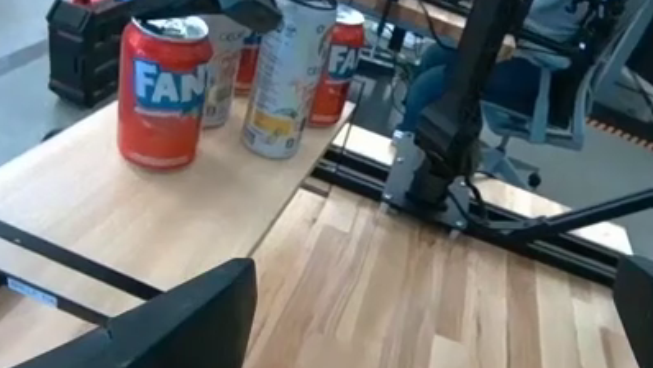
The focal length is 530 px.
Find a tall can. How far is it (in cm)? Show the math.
Location: (347, 36)
Edge pixels: (324, 125), (355, 11)
Apparent size = √((355 - 324)² + (125 - 11)²) = 118 px
Physical size ≈ 12.5 cm
Distance = focal length × physical size / apparent size = 530 × 12.5 / 118 = 56.1 cm
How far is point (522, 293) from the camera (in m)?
0.714
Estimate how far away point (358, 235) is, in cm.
70.0
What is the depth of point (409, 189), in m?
0.779
